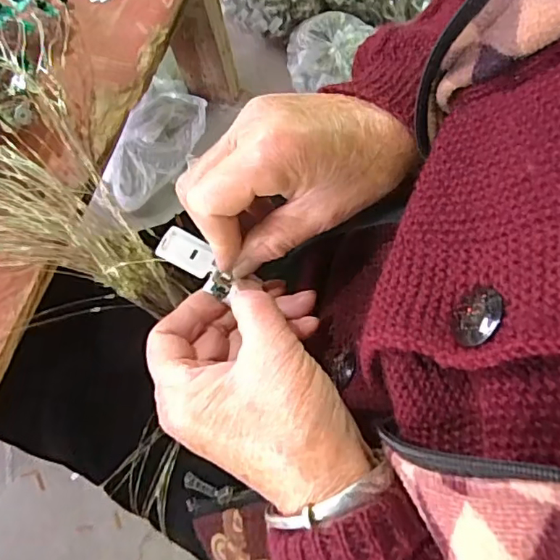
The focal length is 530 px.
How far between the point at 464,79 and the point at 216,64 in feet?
2.221

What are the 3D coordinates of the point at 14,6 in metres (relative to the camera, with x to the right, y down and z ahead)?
(-0.145, -0.151, 0.282)

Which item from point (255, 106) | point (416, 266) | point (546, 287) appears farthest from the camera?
point (255, 106)

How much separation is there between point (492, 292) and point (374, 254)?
113 millimetres

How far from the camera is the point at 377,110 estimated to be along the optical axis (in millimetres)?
248

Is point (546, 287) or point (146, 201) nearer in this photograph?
point (546, 287)

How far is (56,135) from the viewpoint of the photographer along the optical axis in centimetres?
27.9

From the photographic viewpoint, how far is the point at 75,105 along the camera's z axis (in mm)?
294

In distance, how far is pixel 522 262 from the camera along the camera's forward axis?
0.168 metres

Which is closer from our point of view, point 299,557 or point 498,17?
point 498,17

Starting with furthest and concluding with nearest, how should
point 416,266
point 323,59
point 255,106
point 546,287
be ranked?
point 323,59, point 255,106, point 416,266, point 546,287

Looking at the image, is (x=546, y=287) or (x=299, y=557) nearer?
(x=546, y=287)

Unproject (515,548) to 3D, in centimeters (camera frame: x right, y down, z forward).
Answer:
(6.0, 6.7, 14.3)

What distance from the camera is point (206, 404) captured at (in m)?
0.233

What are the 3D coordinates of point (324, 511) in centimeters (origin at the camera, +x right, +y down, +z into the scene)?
(1.8, 8.5, 21.4)

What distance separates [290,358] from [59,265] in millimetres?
132

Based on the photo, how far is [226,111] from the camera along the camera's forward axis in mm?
893

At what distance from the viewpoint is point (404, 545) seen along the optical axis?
0.202 meters

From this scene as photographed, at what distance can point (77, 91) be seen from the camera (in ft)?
0.970

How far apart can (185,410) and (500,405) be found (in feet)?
0.415

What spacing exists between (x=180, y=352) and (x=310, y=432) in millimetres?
76

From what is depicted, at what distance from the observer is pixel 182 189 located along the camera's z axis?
0.254 meters

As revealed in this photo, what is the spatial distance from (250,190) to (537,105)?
0.120m
